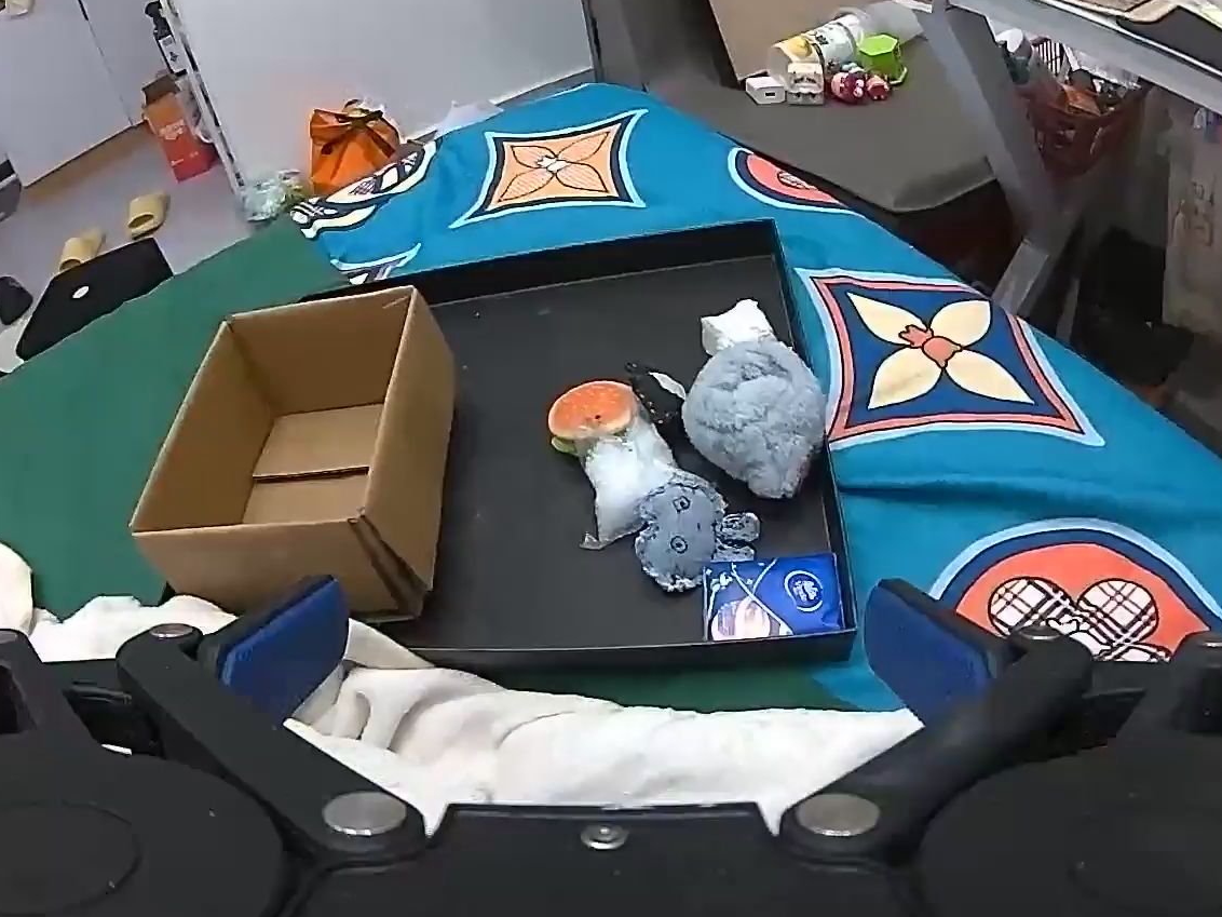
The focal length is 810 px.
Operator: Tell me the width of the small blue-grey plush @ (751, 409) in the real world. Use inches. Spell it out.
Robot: three inches
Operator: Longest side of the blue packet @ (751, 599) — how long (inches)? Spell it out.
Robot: three inches
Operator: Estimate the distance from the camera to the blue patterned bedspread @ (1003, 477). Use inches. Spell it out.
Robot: seventeen inches
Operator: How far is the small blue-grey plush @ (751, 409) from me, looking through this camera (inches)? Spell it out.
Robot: seventeen inches
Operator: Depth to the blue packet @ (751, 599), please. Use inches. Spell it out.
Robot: sixteen inches
